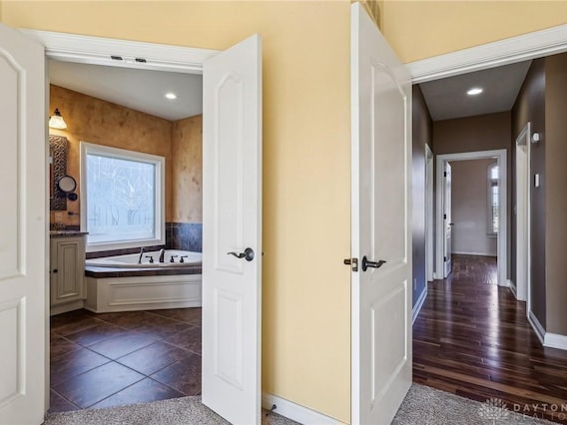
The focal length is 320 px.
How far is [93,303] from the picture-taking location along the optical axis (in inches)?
140

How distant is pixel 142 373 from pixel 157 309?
148cm

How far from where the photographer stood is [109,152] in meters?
4.35

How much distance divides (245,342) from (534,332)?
3021 mm

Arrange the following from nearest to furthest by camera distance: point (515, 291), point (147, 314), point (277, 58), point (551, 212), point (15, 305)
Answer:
1. point (15, 305)
2. point (277, 58)
3. point (551, 212)
4. point (147, 314)
5. point (515, 291)

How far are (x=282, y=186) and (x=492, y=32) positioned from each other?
1.33 meters

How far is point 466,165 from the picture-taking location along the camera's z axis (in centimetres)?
839

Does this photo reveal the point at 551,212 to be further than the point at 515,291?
No

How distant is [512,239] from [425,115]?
2.20 m

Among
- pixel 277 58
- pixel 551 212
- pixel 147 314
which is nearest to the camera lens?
pixel 277 58

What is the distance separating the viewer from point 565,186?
2.85 meters

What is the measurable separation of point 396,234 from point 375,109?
702 millimetres

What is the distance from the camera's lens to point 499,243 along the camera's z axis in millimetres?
5134

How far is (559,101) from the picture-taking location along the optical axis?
9.35 ft

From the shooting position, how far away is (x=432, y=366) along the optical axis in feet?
8.14

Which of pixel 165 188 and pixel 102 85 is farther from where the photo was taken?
pixel 165 188

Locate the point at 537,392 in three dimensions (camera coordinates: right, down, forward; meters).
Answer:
(1.63, 1.16, 2.15)

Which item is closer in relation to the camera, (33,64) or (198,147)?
(33,64)

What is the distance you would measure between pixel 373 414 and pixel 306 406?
0.42 meters

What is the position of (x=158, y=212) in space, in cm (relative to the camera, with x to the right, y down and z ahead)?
(-202, 1, 514)

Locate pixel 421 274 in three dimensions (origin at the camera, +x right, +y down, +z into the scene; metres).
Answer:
(1.73, 0.78, 4.14)

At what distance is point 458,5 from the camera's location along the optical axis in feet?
5.78

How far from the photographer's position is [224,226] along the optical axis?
5.82 feet
